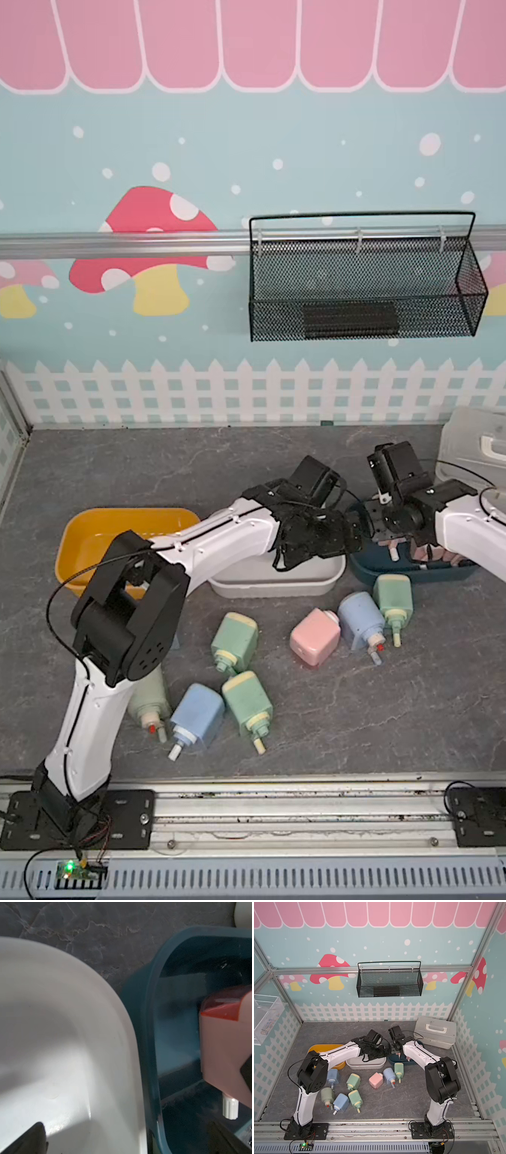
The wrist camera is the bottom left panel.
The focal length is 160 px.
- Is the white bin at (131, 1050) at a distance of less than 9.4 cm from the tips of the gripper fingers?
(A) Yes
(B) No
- A
